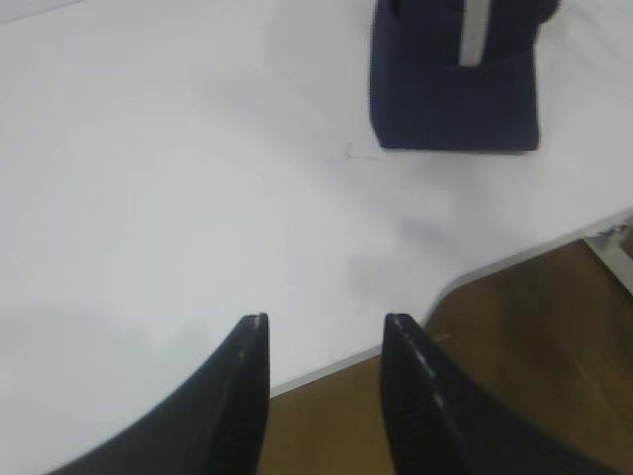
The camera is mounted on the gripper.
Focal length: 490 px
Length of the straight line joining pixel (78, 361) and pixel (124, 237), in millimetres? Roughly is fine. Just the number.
112
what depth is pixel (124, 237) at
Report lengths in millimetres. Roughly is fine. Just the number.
429
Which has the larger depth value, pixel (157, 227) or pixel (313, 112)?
pixel (313, 112)
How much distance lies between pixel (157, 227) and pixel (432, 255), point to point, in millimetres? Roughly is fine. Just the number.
238
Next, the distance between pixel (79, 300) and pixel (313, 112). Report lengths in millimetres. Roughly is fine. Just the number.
277
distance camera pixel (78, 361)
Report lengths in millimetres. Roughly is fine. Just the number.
363
